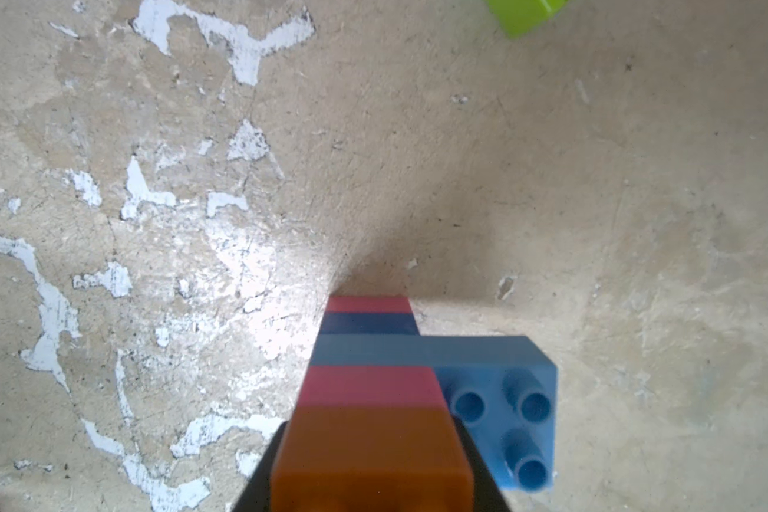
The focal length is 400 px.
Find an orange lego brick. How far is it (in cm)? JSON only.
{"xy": [372, 476], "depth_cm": 6.1}
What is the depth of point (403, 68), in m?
0.14
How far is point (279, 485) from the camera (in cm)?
6.2
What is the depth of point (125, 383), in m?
0.17
